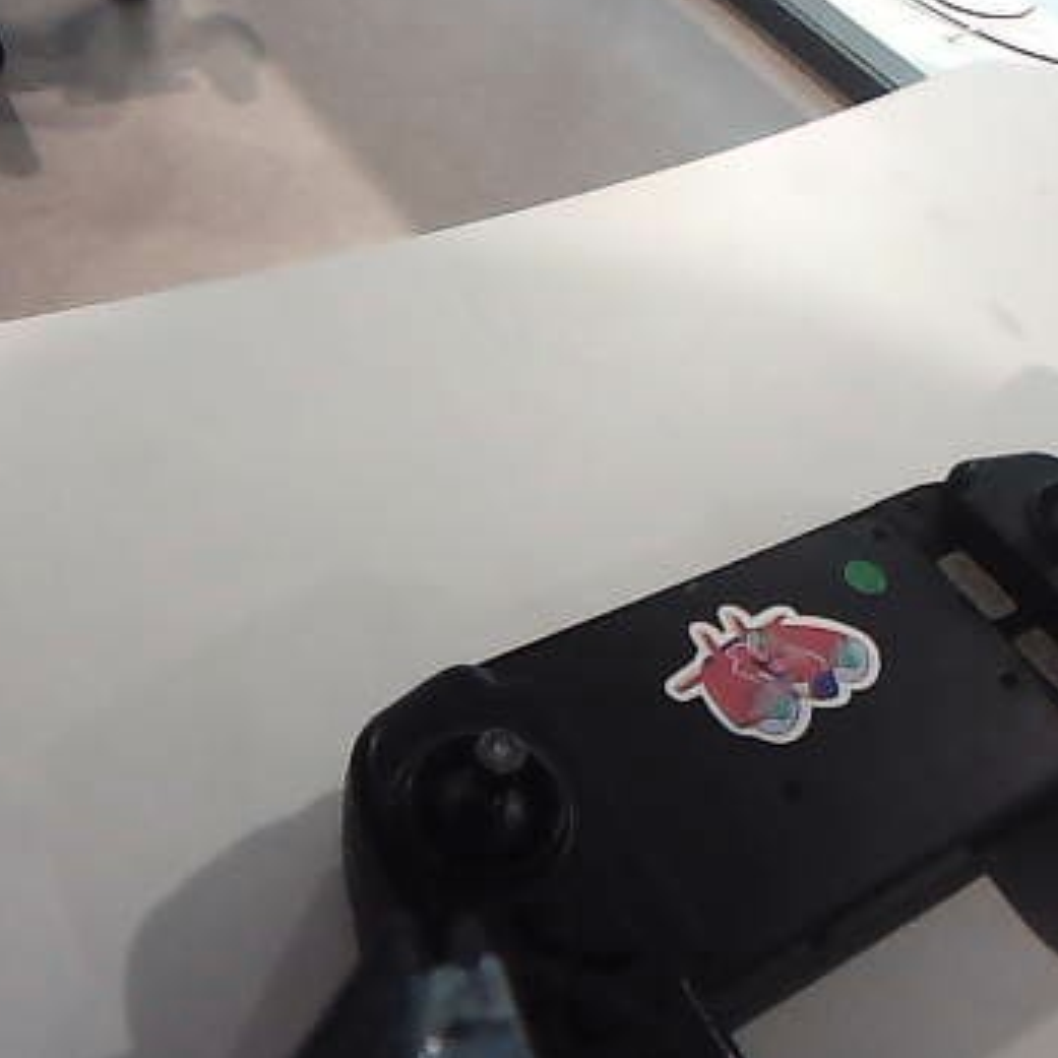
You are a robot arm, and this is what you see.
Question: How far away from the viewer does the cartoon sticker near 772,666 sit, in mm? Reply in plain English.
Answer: The camera is separated from the cartoon sticker near 772,666 by 305 millimeters.

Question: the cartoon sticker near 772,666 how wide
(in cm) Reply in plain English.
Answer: The cartoon sticker near 772,666 measures 3.5 centimeters across.

